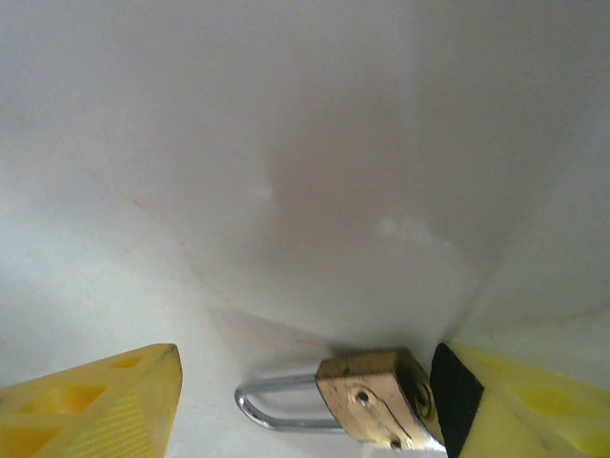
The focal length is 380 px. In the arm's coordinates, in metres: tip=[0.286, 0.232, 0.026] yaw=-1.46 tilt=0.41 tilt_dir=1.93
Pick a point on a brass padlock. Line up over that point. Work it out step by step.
Brass padlock: pixel (376, 394)
Going straight down, the gripper lands at: (326, 327)
Offset right in the image: about 0.018 m
Offset up in the image: about -0.006 m
Image right, in the arm's axes = (cos(yaw), sin(yaw)) = (cos(-1.46), sin(-1.46)) = (0.111, -0.994)
Image up, in the arm's axes = (-sin(yaw), cos(yaw)) = (0.994, 0.111)
Move = offset right * image right + offset up * image up = 0.018 * (0.111, -0.994) + (-0.006) * (0.994, 0.111) = (-0.004, -0.019) m
New position = tip + move = (0.286, 0.232) + (-0.004, -0.019) = (0.282, 0.213) m
Length of the move = sqrt((-0.004)^2 + (-0.019)^2) = 0.019 m
Lined up to begin with (within 0.02 m)? 0.019 < 0.02, so yes
